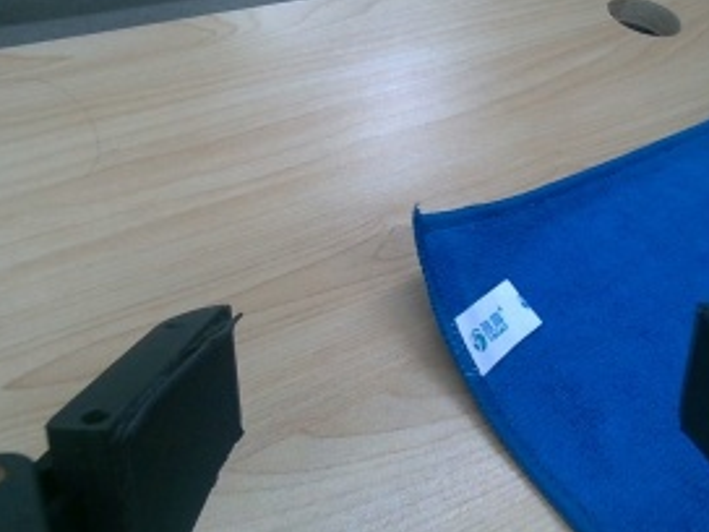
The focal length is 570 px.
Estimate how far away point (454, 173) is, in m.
0.252
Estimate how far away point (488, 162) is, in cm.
25.9
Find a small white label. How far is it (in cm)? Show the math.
Position in the image: (496, 322)
Endpoints: (474, 302), (512, 348)
Apparent size = √((512 − 474)² + (348 − 302)²) = 60 px
True size ≈ 2.1 cm
Distance = focal length × true size / apparent size = 570 × 2.1 / 60 = 19.9 cm
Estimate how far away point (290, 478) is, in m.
0.164
